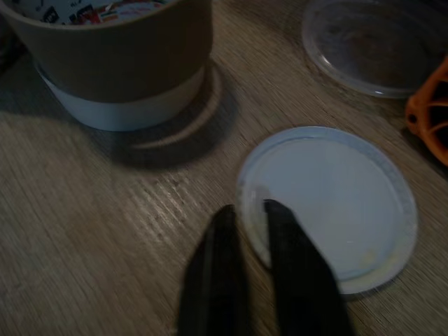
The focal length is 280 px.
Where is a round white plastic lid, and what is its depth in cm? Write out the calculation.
Position in the image: (351, 199)
Edge pixels: (239, 175), (415, 238)
Apparent size = √((415 - 239)² + (238 - 175)²) = 187 px
Physical size ≈ 7.4 cm
Distance from the camera = focal length × physical size / apparent size = 280 × 7.4 / 187 = 11.1 cm
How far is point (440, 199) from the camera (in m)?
0.125
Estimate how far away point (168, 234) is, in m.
0.114
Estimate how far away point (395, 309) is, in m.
0.104
